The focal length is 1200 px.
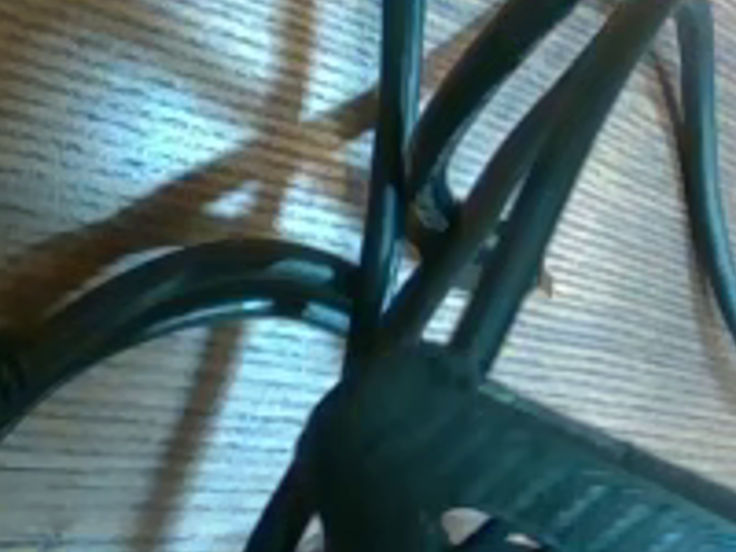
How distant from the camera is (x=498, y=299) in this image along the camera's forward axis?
0.570 feet

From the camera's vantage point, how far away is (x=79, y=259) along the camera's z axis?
15.5cm

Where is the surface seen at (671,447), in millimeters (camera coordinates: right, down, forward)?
(67, 40, 303)

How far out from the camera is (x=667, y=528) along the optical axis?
120mm

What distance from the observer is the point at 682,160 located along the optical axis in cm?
26.1

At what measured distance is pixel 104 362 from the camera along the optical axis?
165mm

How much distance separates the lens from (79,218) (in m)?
0.153

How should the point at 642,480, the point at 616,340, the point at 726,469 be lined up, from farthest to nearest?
the point at 726,469, the point at 616,340, the point at 642,480

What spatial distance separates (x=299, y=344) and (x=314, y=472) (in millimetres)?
66

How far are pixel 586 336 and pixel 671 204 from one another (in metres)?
0.032

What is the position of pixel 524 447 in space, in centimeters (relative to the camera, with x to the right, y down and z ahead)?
(1.4, 1.7, 12.3)

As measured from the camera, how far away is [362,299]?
193 mm

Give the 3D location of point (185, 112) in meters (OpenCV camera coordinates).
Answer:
(-0.025, -0.022, 0.161)

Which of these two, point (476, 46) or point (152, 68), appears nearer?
point (152, 68)

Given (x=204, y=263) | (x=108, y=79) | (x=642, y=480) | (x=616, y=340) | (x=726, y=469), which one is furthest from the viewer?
(x=726, y=469)

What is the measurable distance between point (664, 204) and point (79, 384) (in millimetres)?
142

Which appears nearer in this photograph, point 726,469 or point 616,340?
point 616,340

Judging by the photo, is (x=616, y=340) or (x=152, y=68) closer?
(x=152, y=68)

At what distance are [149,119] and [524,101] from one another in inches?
3.14

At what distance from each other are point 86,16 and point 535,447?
0.239ft

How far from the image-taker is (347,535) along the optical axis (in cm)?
12.6

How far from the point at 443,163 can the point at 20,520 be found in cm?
8.4

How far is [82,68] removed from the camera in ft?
0.480
